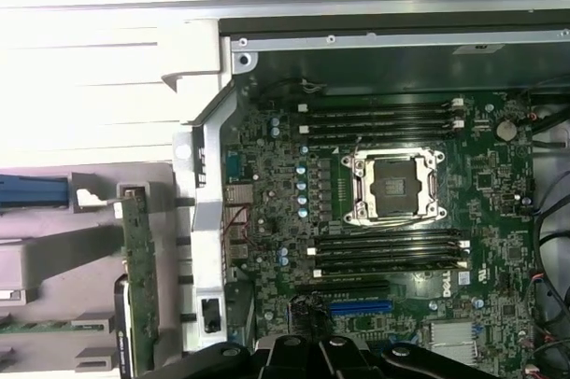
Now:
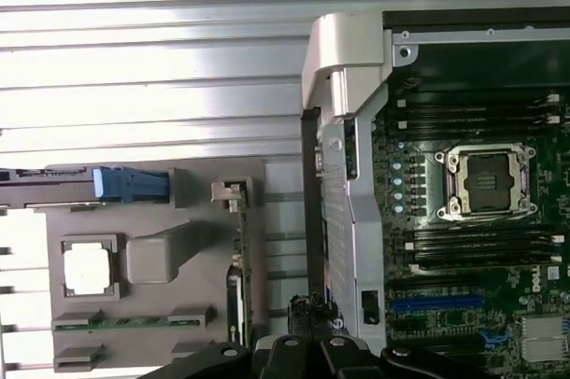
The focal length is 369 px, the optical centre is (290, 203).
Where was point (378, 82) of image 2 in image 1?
[218, 90]
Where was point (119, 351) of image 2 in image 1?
[27, 355]
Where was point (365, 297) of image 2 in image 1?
[206, 305]
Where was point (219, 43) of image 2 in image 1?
[128, 47]
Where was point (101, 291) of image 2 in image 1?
[7, 296]
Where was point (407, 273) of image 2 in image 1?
[315, 279]
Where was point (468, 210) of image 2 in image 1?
[375, 215]
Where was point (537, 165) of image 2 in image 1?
[447, 170]
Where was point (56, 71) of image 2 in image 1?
out of view
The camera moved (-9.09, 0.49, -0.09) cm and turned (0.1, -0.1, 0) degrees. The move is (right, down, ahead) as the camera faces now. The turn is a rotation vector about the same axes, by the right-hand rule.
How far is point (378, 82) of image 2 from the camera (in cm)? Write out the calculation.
Same point in image 1: (218, 90)
Lens distortion: small
Corrected for the turn = (218, 90) rotated by (-0.1, 0.1, 0) degrees = (219, 91)
Shift in x = 219 - 378 = -159 px
Pixels from centre = 219 - 290 = -71 px
Depth = (focal length * move right - pixels from centre * move ahead) / shift = (369 * (-9.09) - (-71) * (-0.09)) / (-159) = (-3354.21 - 6.39) / (-159) = -3360.6 / (-159) = 21.1 cm
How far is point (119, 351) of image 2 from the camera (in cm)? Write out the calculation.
Same point in image 1: (27, 355)
Lens distortion: small
Corrected for the turn = (27, 355) rotated by (-0.1, 0.1, 0) degrees = (28, 356)
Shift in x = 28 - 119 = -91 px
Pixels from centre = 28 - 290 = -262 px
Depth = (focal length * move right - pixels from centre * move ahead) / shift = (369 * (-9.09) - (-262) * (-0.09)) / (-91) = (-3354.21 - 23.58) / (-91) = -3377.79 / (-91) = 37.1 cm
